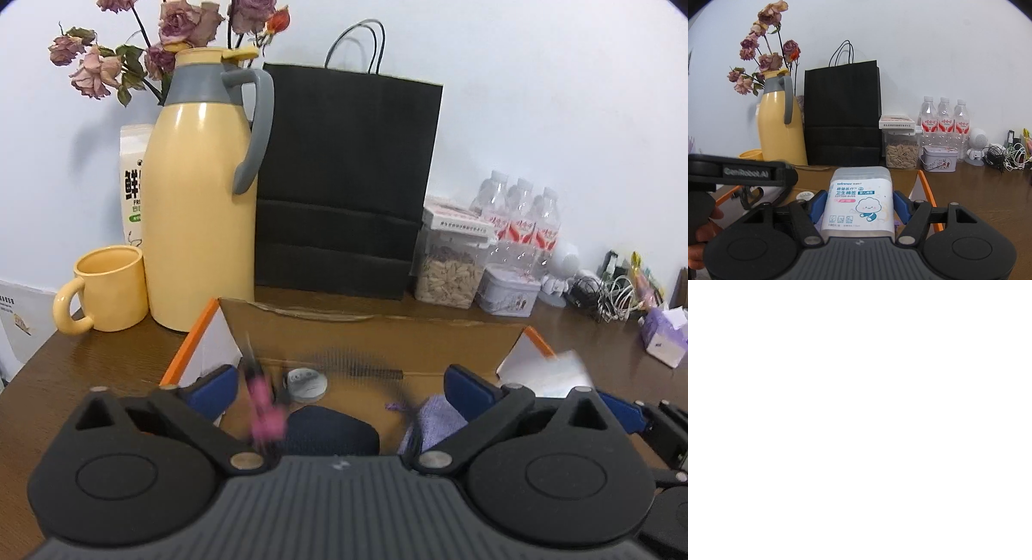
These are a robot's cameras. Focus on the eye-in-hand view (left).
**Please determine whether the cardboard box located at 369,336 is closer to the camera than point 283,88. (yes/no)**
Yes.

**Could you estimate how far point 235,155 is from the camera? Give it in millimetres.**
Roughly 285 millimetres.

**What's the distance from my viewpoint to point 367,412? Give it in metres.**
Roughly 0.275 metres.

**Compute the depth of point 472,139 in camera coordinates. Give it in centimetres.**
Roughly 49.8 centimetres.

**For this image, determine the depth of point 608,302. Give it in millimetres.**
Roughly 555 millimetres.

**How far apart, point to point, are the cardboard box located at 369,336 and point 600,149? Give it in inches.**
Roughly 26.6 inches.

